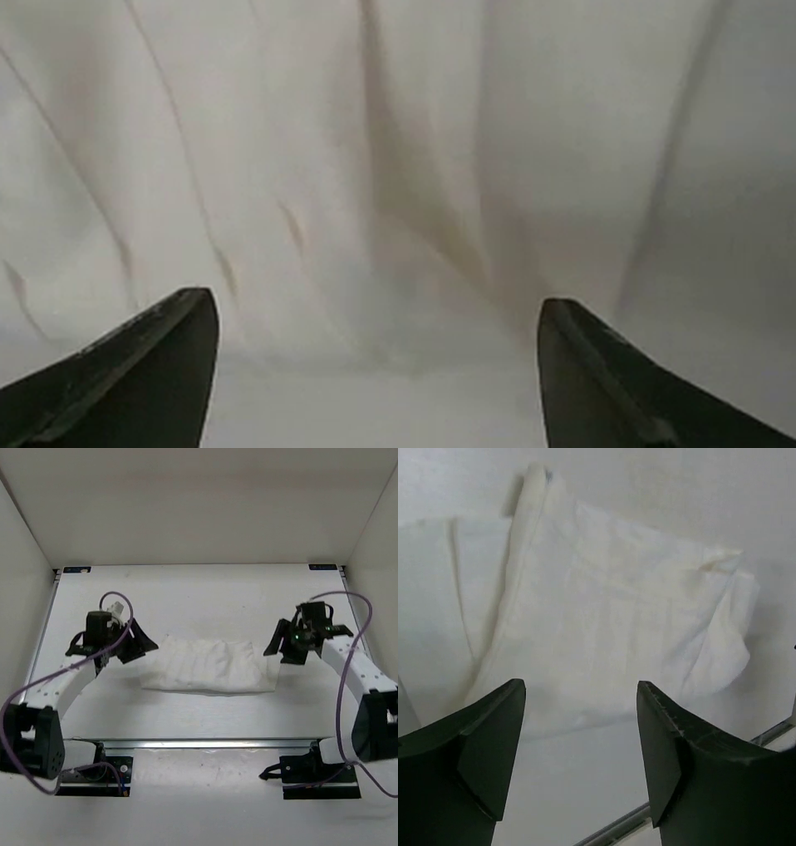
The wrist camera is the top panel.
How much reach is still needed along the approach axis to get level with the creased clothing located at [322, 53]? Approximately 106 millimeters.
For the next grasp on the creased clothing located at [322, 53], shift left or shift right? I'm going with left.
